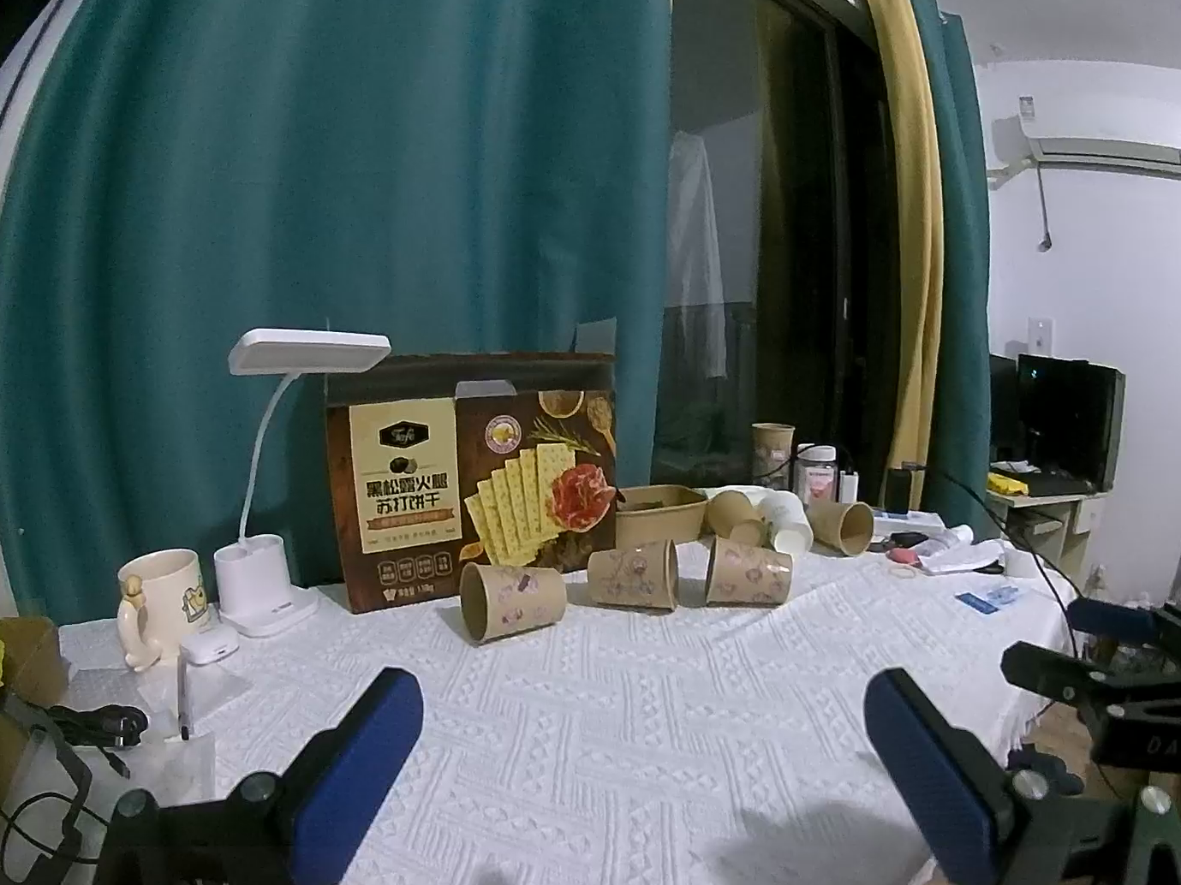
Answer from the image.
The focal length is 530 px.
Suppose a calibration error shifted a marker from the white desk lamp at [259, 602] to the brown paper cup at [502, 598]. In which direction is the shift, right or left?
Right.
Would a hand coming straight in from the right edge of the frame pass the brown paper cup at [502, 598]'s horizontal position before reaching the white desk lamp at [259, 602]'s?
Yes.
